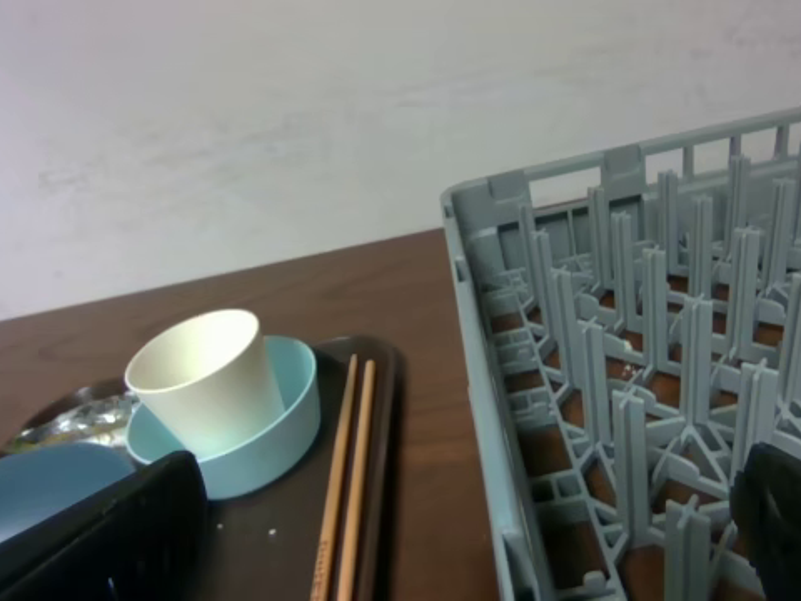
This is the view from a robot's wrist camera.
Sideways adjustment for the light-blue bowl @ x=237, y=469? 131 millimeters left
TCP to the chopstick @ x=329, y=523, side/vertical/depth components? 72 millimeters left, then 161 millimeters down, then 142 millimeters forward
How deep is the light-blue bowl @ x=237, y=469 relative to the fingertips, in the gripper's pointing direction? 171 millimeters
